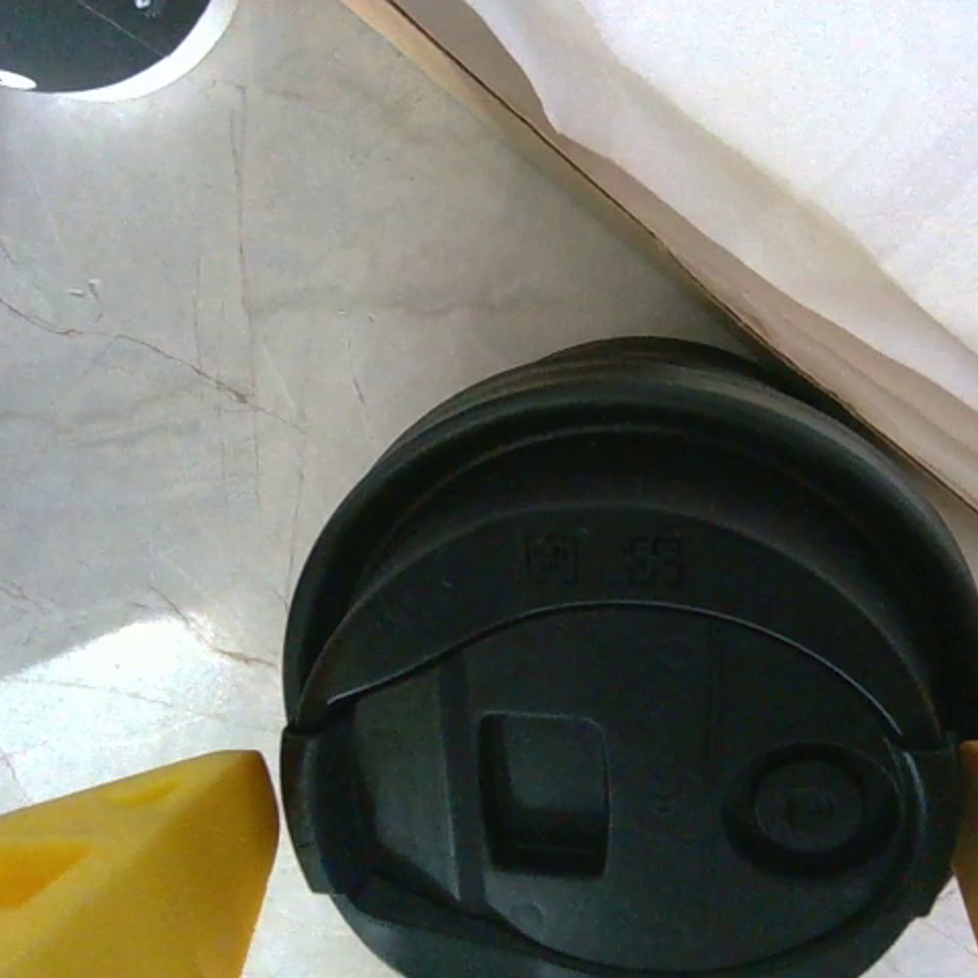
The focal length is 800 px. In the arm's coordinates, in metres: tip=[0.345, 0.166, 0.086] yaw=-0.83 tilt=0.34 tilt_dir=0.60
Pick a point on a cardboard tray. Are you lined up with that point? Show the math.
Cardboard tray: pixel (626, 202)
Spot straight below the gripper: (608, 793)
Error right in the picture ≈ 0.006 m
Error up in the picture ≈ 0.075 m
Picture right, in the arm's axes = (cos(yaw), sin(yaw)) = (cos(-0.83), sin(-0.83)) = (0.675, -0.738)
Picture up, in the arm's axes = (-sin(yaw), cos(yaw)) = (0.738, 0.675)
Move = error right × picture right + error up × picture up = 0.006 × (0.675, -0.738) + 0.075 × (0.738, 0.675) = (0.059, 0.046) m
Goal = tip + move = (0.345, 0.166) + (0.059, 0.046) = (0.404, 0.212) m
Length of the move = √(0.059² + 0.046²) = 0.075 m
Lined up (within 0.02 m)? 0.075 ≥ 0.02, so no
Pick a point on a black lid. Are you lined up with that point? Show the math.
Black lid: pixel (638, 657)
Spot straight below the gripper: (608, 793)
Error right in the picture ≈ 0.003 m
Error up in the picture ≈ 0.019 m
Picture right, in the arm's axes = (cos(yaw), sin(yaw)) = (cos(-0.83), sin(-0.83)) = (0.675, -0.738)
Picture up, in the arm's axes = (-sin(yaw), cos(yaw)) = (0.738, 0.675)
Move = error right × picture right + error up × picture up = 0.003 × (0.675, -0.738) + 0.019 × (0.738, 0.675) = (0.016, 0.011) m
Goal = tip + move = (0.345, 0.166) + (0.016, 0.011) = (0.361, 0.177) m
Length of the move = √(0.016² + 0.011²) = 0.019 m
Lined up (within 0.02 m)? 0.019 < 0.02, so yes
